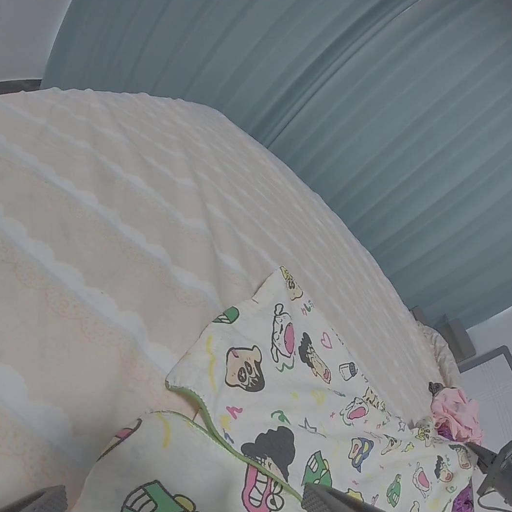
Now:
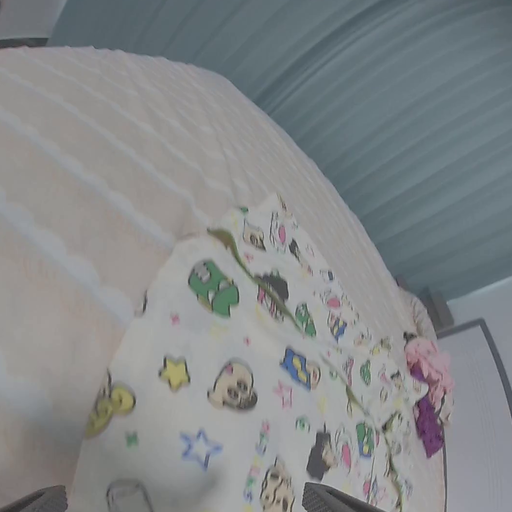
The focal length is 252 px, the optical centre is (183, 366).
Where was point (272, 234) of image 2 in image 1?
[275, 345]
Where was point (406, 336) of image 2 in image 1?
[432, 389]
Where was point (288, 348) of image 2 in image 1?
out of view
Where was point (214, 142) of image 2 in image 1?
[195, 199]
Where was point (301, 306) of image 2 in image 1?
[313, 456]
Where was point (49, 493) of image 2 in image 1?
on the gripper
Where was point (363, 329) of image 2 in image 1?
[393, 427]
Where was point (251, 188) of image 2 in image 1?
[246, 264]
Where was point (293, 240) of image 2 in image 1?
[304, 337]
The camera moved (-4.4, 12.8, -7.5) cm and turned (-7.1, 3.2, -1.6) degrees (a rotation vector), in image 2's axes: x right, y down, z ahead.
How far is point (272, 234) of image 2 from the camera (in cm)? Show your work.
In image 1: (275, 345)
Lens distortion: too large to triangulate
Depth by eye ≈ 29.6 cm
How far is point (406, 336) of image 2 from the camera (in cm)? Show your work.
In image 1: (432, 389)
Lens distortion: too large to triangulate
Depth by eye ≈ 76.6 cm
